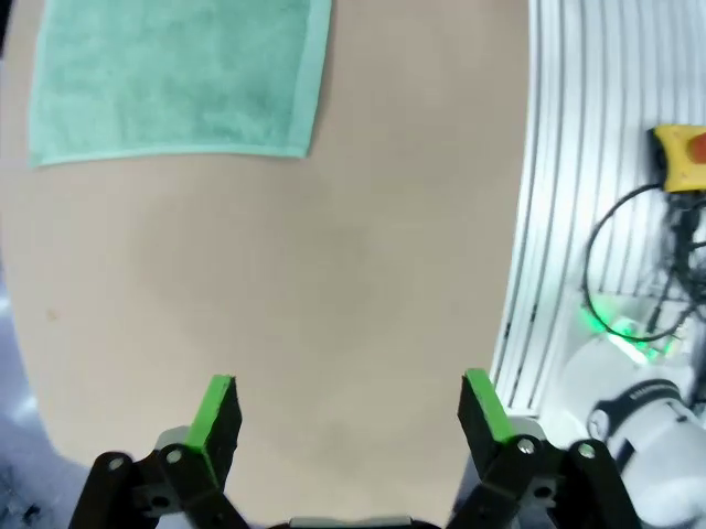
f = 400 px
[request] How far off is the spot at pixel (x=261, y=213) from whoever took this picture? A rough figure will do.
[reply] It's 33 centimeters away.
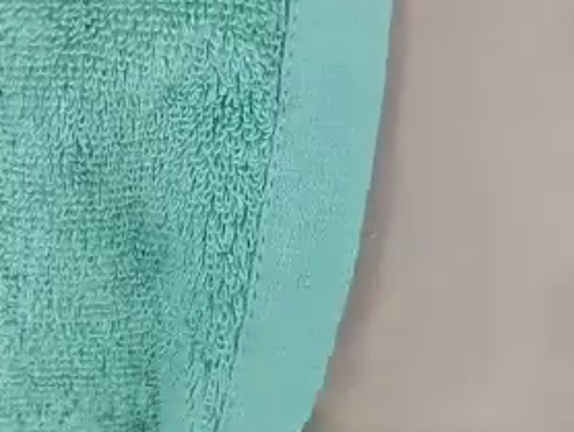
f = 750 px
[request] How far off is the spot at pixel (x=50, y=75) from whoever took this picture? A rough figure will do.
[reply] It's 12 centimeters away.
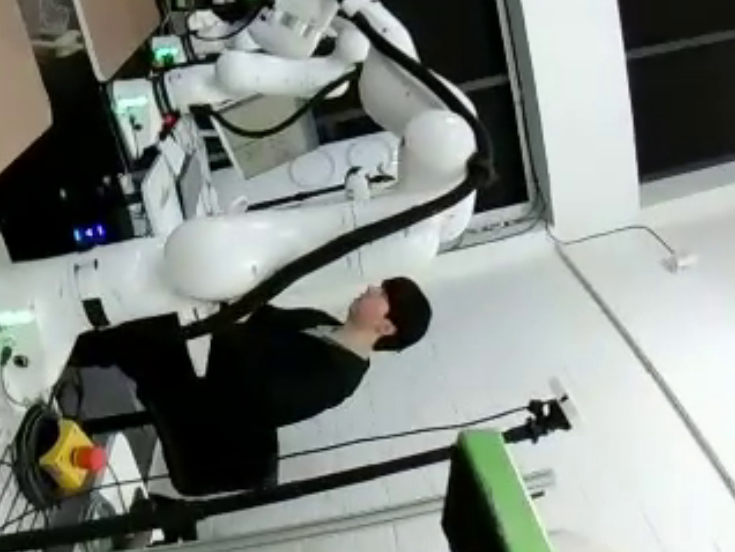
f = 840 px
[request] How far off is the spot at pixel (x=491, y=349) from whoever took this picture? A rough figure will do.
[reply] It's 397 centimeters away.
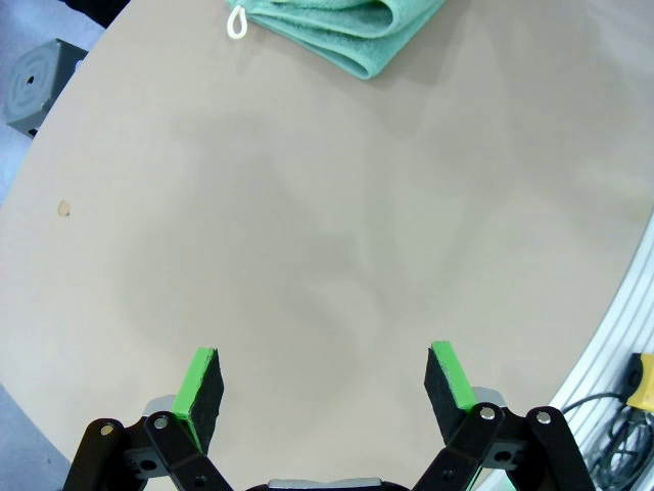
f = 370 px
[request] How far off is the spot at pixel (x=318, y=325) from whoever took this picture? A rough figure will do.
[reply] It's 30 centimeters away.
